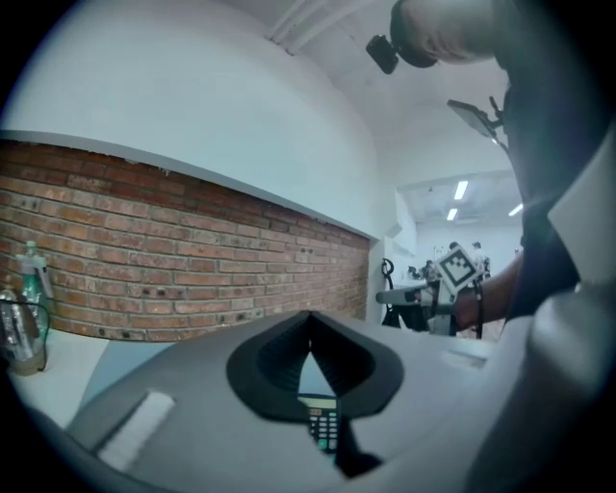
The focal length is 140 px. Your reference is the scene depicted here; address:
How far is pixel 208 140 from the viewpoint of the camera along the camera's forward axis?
392 mm

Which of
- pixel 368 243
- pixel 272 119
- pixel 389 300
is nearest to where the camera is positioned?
pixel 389 300

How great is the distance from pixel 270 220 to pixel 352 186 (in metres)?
0.78

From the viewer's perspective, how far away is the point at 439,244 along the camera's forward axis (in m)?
4.26

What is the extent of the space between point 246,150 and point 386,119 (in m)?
2.15

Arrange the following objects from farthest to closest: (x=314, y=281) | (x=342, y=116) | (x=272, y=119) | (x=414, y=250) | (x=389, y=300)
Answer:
(x=414, y=250)
(x=342, y=116)
(x=314, y=281)
(x=272, y=119)
(x=389, y=300)

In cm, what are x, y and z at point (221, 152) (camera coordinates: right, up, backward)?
(-31.7, 31.8, -43.2)

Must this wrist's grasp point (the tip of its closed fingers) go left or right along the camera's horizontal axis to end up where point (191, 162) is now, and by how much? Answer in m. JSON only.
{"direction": "left", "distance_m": 0.391}

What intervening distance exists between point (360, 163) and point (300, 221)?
0.99 meters

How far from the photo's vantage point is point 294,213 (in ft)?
2.79

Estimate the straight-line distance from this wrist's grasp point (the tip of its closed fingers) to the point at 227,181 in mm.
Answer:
565

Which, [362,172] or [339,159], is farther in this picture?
[362,172]

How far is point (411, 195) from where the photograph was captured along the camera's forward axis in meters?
3.59

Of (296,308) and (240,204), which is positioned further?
(296,308)

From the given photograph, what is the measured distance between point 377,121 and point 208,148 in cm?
224.2

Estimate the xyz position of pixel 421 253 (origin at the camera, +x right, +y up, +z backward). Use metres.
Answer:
(4.071, -0.474, -4.597)

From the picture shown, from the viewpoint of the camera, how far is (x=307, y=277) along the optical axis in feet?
2.95

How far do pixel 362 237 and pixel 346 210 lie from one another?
0.64 m

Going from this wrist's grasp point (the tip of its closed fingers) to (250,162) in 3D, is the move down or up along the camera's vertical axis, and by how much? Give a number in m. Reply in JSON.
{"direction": "up", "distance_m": 0.367}

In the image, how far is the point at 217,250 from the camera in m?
0.54

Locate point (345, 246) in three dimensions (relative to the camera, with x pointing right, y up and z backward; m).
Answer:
(0.309, -0.054, -1.261)

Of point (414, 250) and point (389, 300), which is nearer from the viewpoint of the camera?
point (389, 300)

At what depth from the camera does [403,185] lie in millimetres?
1530

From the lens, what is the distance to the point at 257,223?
67.7 cm

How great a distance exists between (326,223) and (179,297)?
0.96 meters

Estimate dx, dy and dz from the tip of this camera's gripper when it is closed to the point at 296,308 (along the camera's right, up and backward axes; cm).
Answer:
(-8.4, -34.7, -70.5)

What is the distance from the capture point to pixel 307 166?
759 mm
